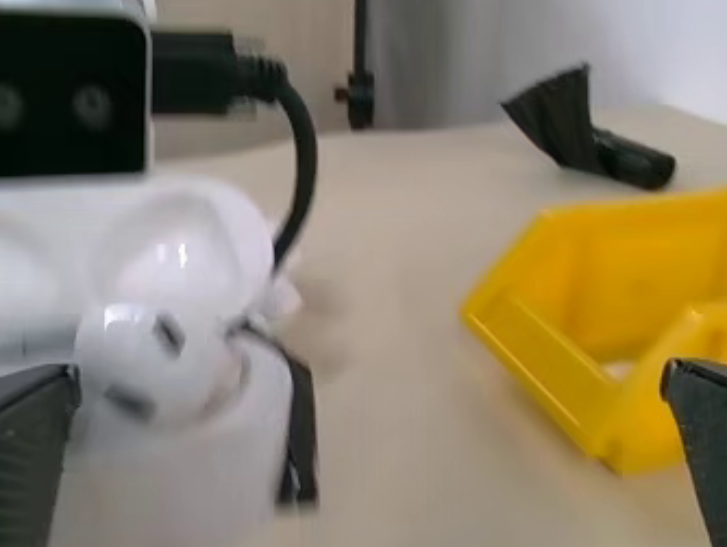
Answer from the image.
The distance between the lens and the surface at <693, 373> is 4.0 in.
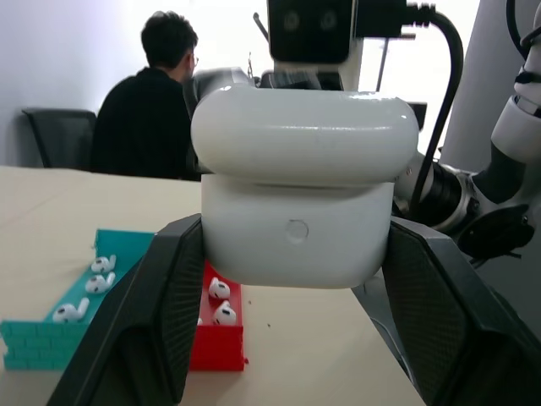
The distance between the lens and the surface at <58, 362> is 7.7 in.
